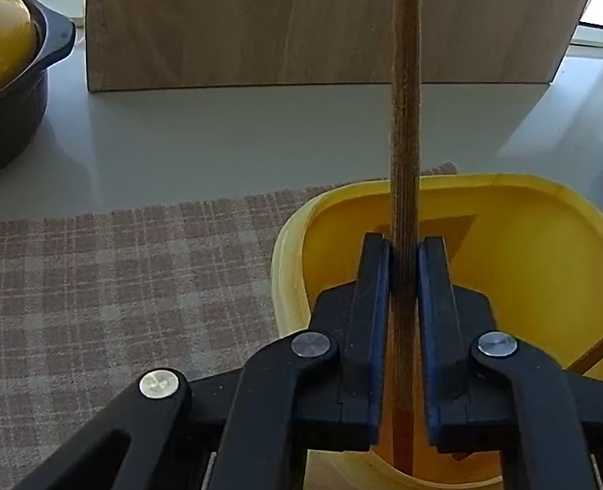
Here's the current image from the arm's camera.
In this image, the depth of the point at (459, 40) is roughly 453 millimeters.
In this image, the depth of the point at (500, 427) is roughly 68 millimeters.
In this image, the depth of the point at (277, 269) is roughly 151 millimeters.
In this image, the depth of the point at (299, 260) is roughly 149 millimeters.
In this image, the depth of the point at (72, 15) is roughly 398 millimeters.
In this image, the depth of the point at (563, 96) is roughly 544 millimeters.
